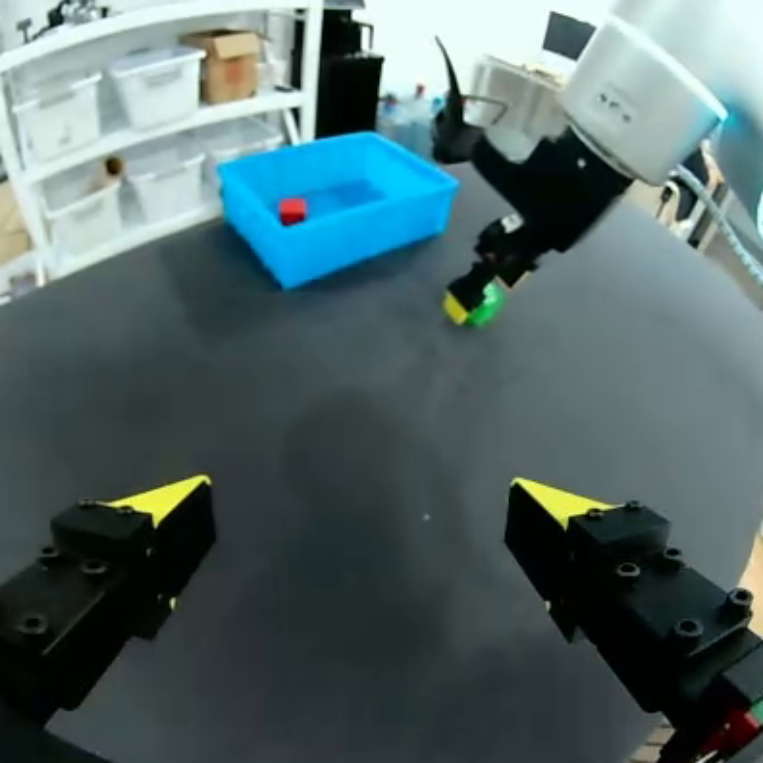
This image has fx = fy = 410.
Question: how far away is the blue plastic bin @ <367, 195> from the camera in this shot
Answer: Depth: 52.5 centimeters.

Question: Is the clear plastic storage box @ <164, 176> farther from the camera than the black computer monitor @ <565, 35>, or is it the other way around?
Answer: I think the black computer monitor.

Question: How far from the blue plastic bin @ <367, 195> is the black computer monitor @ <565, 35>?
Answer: It's about 296.5 centimeters.

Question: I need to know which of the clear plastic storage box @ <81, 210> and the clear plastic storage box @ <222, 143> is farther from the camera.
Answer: My answer is the clear plastic storage box @ <222, 143>.

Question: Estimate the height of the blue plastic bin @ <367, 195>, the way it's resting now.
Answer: I'd say 6.9 centimeters.

